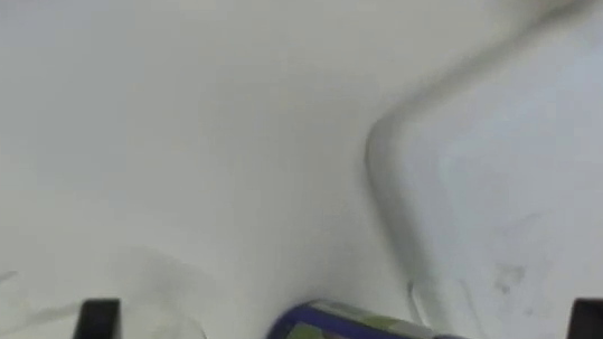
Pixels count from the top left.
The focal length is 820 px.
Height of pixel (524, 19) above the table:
0 mm
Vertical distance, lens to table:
289 mm
